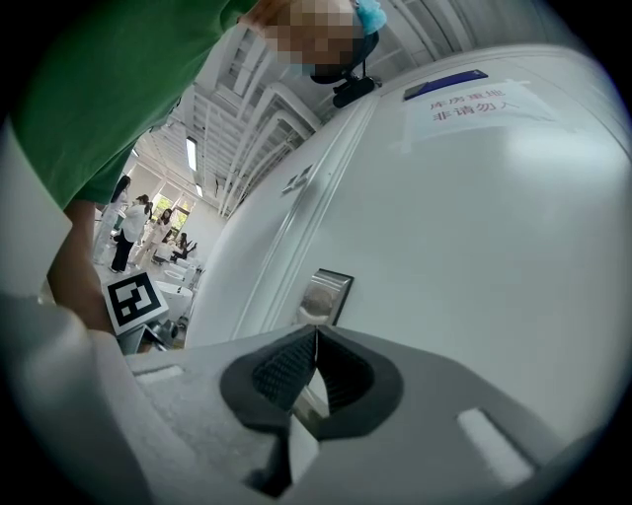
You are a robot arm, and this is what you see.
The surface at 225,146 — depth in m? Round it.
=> 1.3
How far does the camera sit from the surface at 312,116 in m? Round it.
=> 0.6
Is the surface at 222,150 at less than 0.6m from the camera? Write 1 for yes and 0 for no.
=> 0
